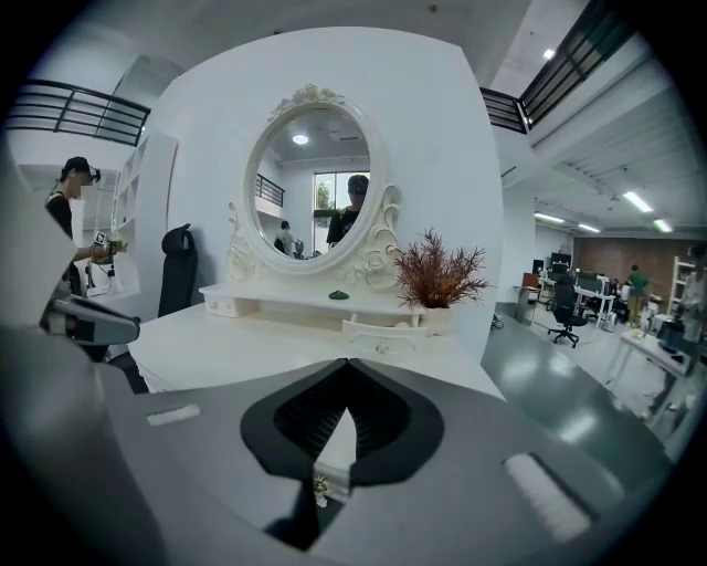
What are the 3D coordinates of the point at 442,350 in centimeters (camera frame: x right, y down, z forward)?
(21.1, 17.0, 35.1)

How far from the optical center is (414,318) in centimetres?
37.4

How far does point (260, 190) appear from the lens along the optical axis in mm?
539

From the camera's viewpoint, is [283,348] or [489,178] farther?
[489,178]

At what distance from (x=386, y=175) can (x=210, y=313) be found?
0.756 m

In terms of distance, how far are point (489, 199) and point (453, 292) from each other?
0.352 m

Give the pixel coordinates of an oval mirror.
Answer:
(312, 182)

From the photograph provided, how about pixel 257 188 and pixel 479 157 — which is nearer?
pixel 479 157

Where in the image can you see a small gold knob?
[322,484]

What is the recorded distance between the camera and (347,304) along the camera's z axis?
1.339 feet

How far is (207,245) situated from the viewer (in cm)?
66.8

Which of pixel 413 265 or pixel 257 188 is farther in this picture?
pixel 257 188

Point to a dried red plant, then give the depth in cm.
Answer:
(439, 272), 37.1 cm

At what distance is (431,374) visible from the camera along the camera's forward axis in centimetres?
27.8

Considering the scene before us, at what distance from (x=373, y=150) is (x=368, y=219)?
215mm

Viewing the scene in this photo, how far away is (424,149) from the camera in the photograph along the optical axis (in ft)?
1.386

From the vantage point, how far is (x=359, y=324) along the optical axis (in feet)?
1.072

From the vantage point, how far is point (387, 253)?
1.577ft

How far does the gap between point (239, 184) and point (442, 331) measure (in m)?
0.838

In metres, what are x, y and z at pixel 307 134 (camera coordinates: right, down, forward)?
(-0.165, -0.524, 0.481)
